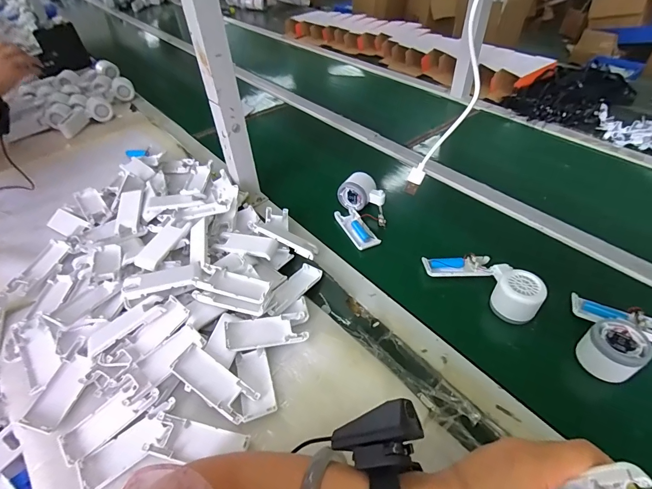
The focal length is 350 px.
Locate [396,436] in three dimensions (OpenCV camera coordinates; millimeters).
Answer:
(51, 140, 257)

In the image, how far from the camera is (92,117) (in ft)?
3.155

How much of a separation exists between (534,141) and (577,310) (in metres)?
0.496

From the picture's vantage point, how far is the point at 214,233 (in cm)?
59.6

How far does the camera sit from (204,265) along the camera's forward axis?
506mm

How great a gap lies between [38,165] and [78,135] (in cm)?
14.5

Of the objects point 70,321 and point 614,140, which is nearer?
point 70,321

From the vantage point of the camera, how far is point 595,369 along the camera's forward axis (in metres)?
0.428

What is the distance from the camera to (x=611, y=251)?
56.2cm

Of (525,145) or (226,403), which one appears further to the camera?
(525,145)

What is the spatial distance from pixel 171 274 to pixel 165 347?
0.118 meters

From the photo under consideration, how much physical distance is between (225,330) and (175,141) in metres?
0.613

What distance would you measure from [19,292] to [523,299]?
2.346 feet

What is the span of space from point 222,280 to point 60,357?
21.3 centimetres

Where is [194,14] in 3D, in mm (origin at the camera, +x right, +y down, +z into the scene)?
(-181, -319, 488)

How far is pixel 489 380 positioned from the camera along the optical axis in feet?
1.390

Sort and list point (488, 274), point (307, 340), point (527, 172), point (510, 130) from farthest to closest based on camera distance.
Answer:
1. point (510, 130)
2. point (527, 172)
3. point (488, 274)
4. point (307, 340)

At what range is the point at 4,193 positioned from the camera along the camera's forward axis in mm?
768

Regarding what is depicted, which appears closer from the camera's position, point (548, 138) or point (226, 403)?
point (226, 403)

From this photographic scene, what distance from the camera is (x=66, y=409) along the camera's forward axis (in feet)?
1.354

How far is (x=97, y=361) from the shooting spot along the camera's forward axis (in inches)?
16.83

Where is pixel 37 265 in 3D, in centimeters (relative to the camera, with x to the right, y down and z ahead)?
(-46.5, 3.4, 57.0)

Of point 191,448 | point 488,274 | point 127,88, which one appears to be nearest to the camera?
point 191,448
